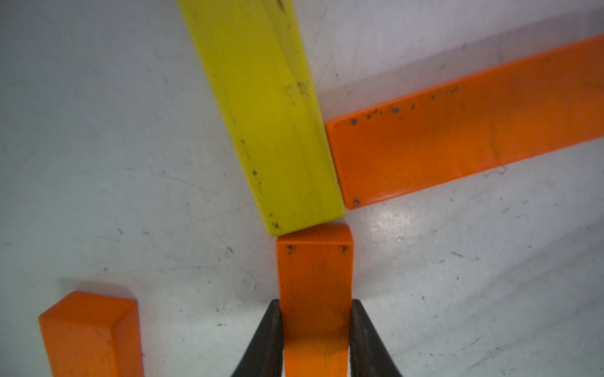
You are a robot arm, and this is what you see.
How far is the short orange block at (315, 277) from the tool's pointing line, up or down, in the wrist camera image?
Up 1.0 inches.
how much do i slide the jaws over and up or down so they're lined up on the loose orange block at (91, 336)
Left 3.6 inches; down 0.1 inches.
The yellow block at (271, 124) left of the gripper? Reply YES or NO.
YES.
Should the end effector go left or right so it's aligned with the long orange block at (458, 130)?
Right.
